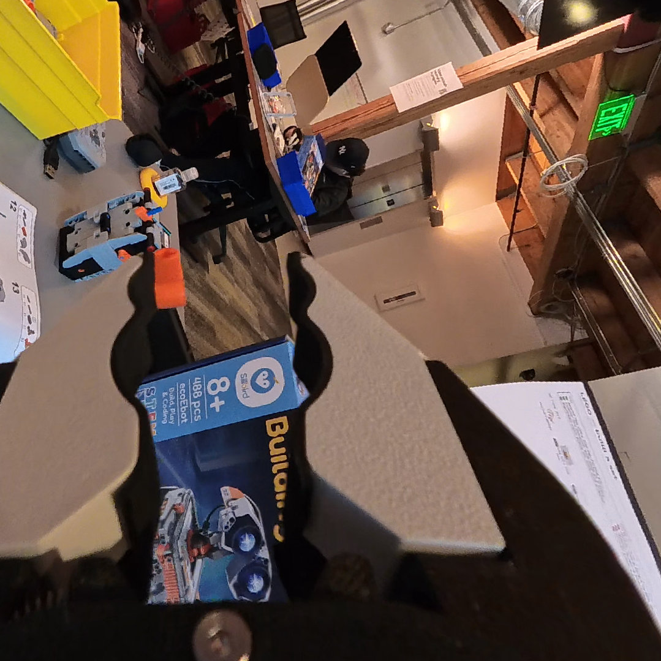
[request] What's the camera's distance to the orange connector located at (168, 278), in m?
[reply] 0.131 m
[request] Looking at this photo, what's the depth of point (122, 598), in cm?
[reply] 5.5 cm
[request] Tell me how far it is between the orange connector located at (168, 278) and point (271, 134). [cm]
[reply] 259.0 cm
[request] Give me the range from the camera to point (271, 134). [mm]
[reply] 2495 mm
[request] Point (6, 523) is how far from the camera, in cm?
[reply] 5.9 cm
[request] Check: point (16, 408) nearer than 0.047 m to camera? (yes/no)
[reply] No
